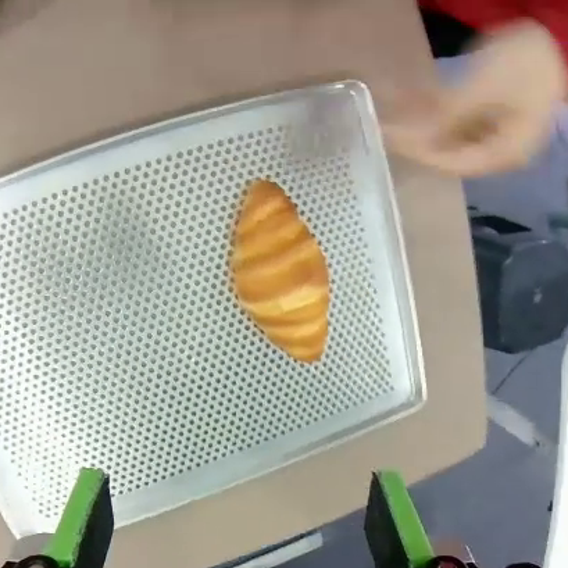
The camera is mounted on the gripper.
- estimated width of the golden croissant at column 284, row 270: 3 inches
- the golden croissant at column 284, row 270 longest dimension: 5 inches
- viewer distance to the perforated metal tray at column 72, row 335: 15 inches
